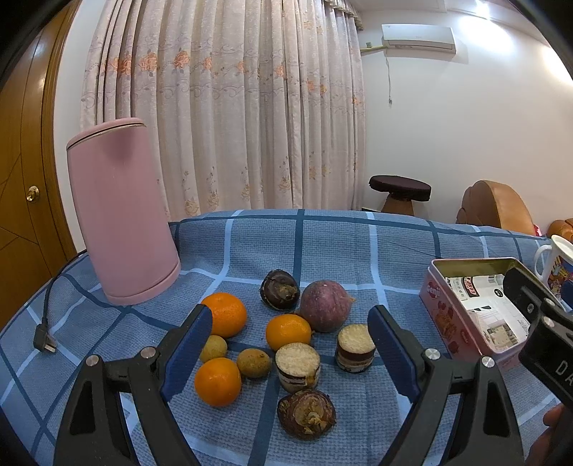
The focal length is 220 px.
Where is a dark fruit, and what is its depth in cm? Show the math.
Pixel: (279, 290)
Endpoints: (271, 306), (289, 274)
Span in pixels = √((289 - 271)² + (306 - 274)²) = 37 px
True span ≈ 4.0 cm
Distance from the camera = focal length · true span / span in pixels = 220 · 4.0 / 37 = 23.8 cm
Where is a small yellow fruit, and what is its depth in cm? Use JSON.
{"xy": [253, 363], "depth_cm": 15.2}
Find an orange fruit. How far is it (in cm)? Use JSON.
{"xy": [227, 309], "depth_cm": 18.9}
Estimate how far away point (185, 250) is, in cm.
33.6
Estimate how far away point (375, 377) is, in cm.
14.9
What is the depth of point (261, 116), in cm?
111.5
